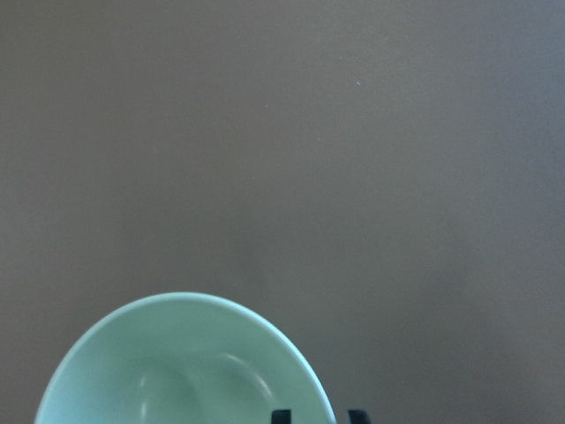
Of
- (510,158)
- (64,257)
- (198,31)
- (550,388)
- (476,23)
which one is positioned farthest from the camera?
(198,31)

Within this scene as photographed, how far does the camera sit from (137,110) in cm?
28.4

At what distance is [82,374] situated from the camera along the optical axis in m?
0.183

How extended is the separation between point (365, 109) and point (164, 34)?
6.30 inches

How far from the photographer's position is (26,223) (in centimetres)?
27.9

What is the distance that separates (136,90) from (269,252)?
0.155m

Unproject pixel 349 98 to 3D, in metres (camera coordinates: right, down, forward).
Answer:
(0.040, -0.068, 0.249)

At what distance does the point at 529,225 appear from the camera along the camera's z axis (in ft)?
0.675

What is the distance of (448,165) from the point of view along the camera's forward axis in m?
0.224

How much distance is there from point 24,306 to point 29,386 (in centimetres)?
5.0

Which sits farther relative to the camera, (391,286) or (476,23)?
(476,23)

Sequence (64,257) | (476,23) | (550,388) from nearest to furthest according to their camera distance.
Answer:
(550,388) → (476,23) → (64,257)

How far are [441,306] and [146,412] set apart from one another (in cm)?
15.6

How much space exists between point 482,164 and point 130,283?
214 millimetres

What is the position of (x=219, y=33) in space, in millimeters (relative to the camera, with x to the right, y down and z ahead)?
(-45, -124, 285)

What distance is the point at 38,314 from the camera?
25.8 cm

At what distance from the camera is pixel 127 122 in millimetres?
283

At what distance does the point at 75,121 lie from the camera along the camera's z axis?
0.294 meters

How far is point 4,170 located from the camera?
0.974 ft

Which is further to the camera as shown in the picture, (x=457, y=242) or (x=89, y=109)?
(x=89, y=109)

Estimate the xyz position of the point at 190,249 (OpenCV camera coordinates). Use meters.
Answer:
(-0.056, 0.023, 0.246)

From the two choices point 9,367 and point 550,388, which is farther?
point 9,367

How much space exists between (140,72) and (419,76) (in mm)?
190
